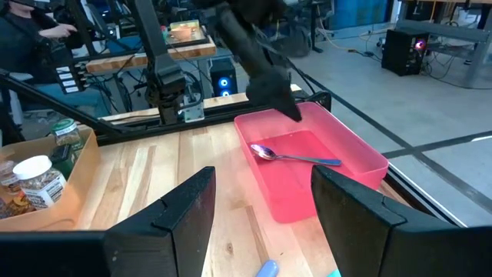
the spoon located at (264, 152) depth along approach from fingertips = 0.365 meters
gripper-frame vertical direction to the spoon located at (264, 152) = down
